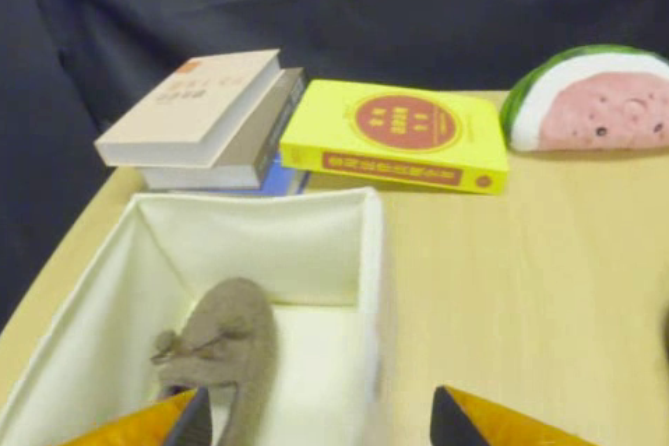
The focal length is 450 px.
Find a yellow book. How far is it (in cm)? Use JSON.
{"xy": [379, 132], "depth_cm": 52.1}
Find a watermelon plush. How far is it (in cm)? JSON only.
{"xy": [602, 97], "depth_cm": 46.9}
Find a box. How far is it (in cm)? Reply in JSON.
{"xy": [192, 241], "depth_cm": 33.8}
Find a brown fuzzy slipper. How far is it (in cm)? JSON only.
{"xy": [217, 355], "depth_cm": 28.6}
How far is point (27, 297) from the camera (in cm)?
43.5
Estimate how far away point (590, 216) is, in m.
0.45
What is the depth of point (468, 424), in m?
0.11
